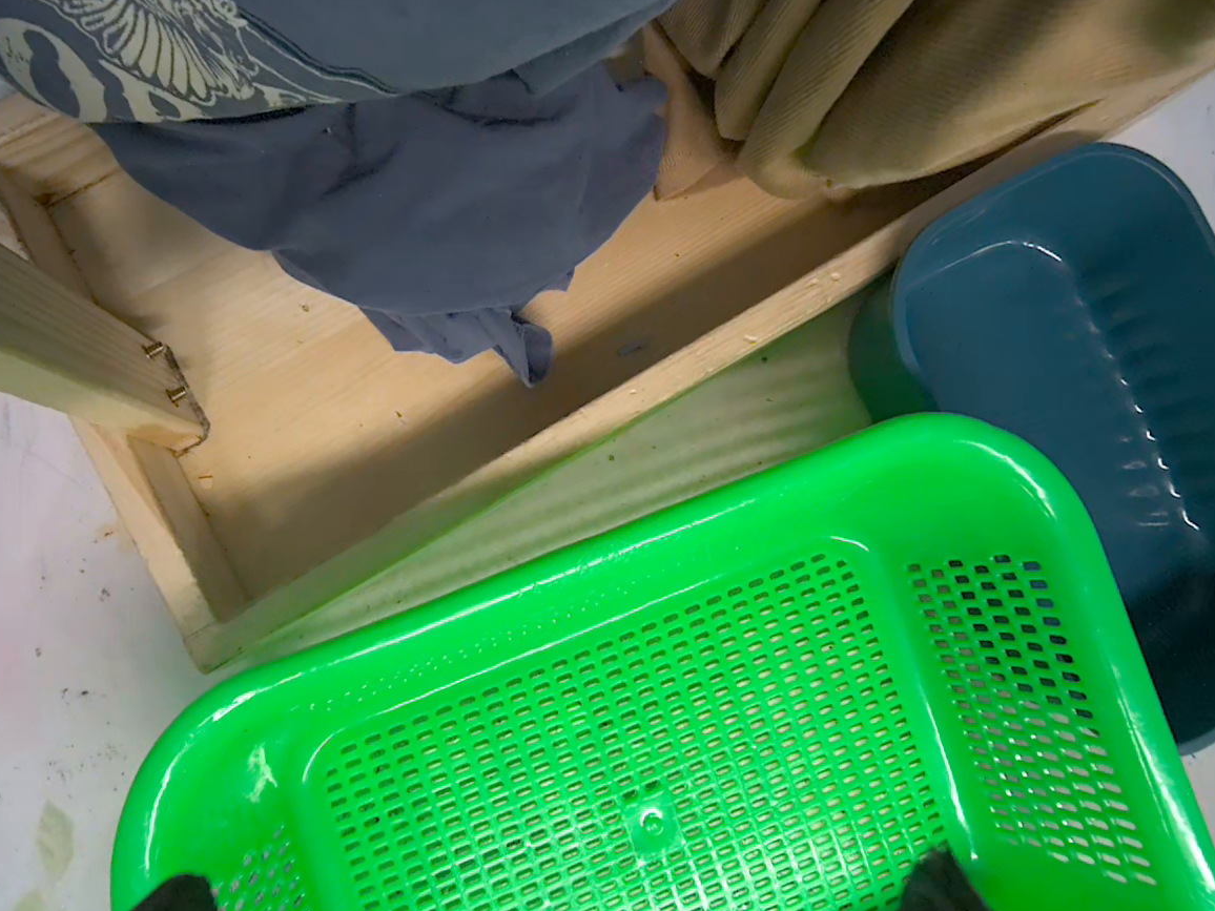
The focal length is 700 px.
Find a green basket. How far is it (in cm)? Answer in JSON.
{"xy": [557, 822], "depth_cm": 33.3}
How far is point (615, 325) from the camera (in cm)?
35.3
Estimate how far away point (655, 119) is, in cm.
33.0
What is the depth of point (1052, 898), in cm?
31.9
